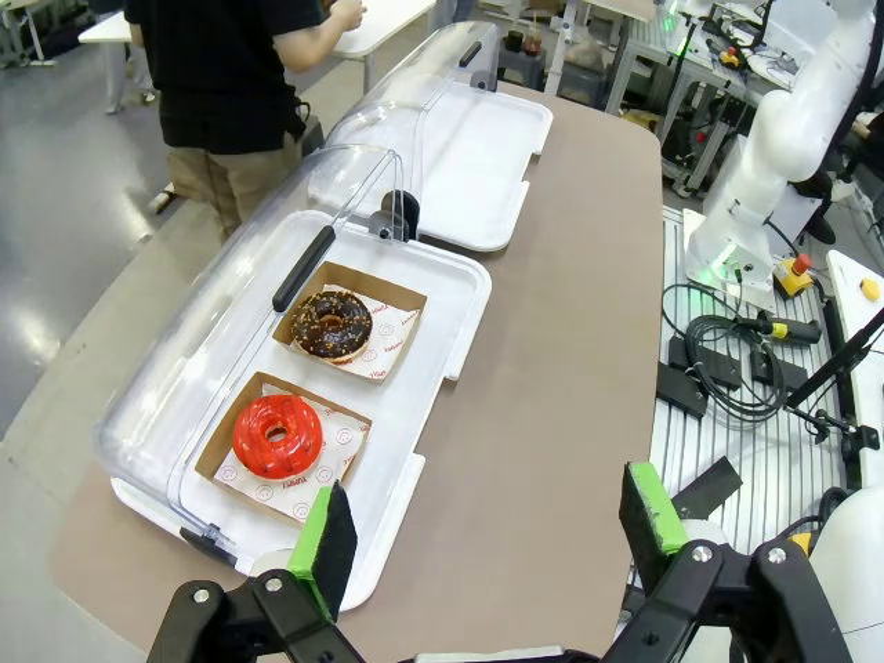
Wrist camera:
[request] Set the gripper width for the dark sprinkled donut at pixel <333, 321>: how wide is it (cm)?
[reply] 9.2
